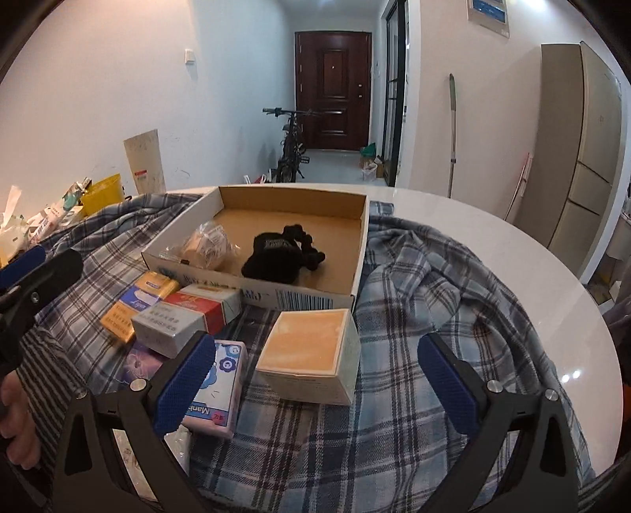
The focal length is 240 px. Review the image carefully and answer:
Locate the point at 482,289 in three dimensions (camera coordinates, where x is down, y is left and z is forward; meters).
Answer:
(0.026, -0.167, 0.198)

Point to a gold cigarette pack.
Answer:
(138,306)

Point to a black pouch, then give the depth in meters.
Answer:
(276, 259), 0.231 meters

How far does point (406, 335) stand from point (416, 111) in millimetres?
1444

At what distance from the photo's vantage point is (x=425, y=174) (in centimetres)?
132.6

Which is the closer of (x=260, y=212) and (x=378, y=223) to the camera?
(x=378, y=223)

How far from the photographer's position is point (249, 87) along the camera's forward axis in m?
1.675

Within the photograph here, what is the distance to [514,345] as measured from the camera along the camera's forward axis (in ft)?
0.500

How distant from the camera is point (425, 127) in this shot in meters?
1.156

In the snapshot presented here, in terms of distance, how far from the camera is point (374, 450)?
0.116 m

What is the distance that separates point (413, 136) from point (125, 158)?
4.936ft

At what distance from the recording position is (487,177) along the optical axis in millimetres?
1241

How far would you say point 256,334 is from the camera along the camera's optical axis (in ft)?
0.664

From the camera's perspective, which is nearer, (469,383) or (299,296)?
(469,383)

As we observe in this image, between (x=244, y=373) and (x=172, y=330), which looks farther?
(x=244, y=373)

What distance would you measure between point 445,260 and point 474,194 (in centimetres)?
150.5

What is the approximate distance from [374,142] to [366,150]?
33.7 centimetres

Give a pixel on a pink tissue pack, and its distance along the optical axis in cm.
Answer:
(219, 389), 13.6 cm

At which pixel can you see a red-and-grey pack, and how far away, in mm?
[185, 316], 157 mm

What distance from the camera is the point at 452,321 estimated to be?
192 millimetres

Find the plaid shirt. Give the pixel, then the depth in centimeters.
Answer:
(434, 316), 19.5 centimeters

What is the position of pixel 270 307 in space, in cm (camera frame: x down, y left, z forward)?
(4.1, 4.1, 22.0)

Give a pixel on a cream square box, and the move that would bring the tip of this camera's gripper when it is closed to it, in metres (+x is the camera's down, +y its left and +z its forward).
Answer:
(312, 355), offset (0.015, 0.002, -0.001)
